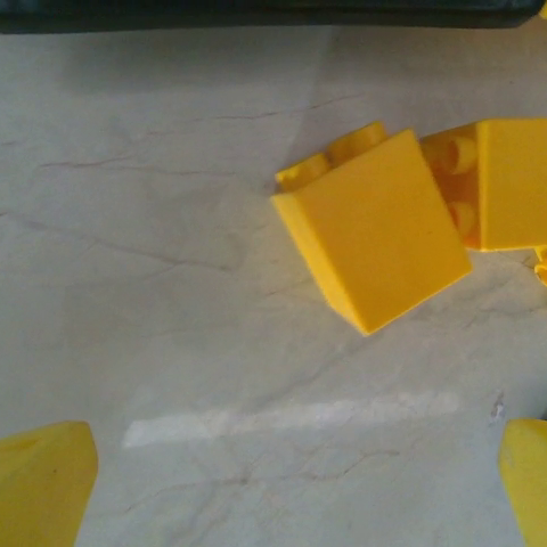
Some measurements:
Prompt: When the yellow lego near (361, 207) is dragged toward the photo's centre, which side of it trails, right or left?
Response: right

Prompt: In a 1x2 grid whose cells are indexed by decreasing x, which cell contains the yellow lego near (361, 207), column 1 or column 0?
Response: column 0

